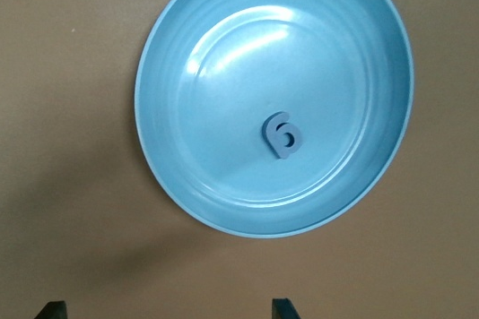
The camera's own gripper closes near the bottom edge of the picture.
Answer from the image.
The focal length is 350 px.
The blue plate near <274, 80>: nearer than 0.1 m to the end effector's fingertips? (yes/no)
no
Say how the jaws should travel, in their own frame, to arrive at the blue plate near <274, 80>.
0.071 m to the right; 0.120 m up; 0.103 m forward
